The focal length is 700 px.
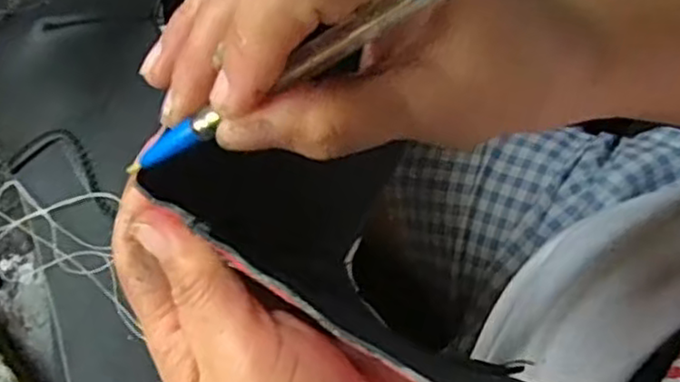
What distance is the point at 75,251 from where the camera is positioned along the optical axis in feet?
0.924

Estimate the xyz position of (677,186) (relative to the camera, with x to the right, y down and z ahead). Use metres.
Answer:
(0.223, -0.004, 0.459)

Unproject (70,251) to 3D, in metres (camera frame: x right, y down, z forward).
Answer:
(-0.108, 0.024, 0.282)

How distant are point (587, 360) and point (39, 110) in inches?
10.24

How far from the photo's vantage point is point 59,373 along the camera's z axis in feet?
0.886

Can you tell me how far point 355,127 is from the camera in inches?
7.03

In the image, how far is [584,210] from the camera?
44.9cm

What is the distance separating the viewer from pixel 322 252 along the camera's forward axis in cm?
25.0

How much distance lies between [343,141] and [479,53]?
0.042 metres

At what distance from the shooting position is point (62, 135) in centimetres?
28.8

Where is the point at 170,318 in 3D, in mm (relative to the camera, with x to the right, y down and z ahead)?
(-50, 37, 210)

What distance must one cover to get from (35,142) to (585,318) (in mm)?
257

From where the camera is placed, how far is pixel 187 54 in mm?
184

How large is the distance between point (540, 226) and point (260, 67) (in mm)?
329

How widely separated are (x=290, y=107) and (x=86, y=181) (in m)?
0.146

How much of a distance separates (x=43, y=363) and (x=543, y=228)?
30.5cm

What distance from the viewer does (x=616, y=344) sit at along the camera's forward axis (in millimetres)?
311

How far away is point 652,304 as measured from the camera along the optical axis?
0.316 m
